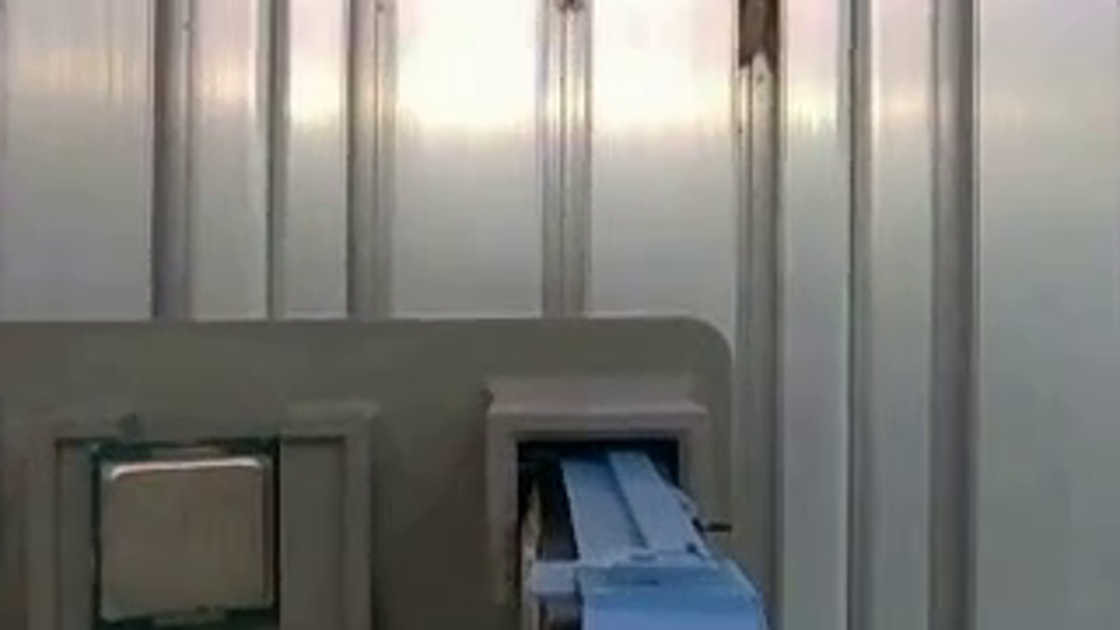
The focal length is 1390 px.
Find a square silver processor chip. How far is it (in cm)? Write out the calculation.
Pixel: (187, 540)
Edges: (100, 539), (271, 533)
Span in pixels = sqrt((271 - 100)^2 + (539 - 533)^2) = 171 px
Actual span ≈ 3.2 cm
Depth = focal length * actual span / span in pixels = 1390 * 3.2 / 171 = 26.0 cm
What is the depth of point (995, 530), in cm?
28.5
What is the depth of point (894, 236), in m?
0.287
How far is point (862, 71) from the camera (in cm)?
28.8
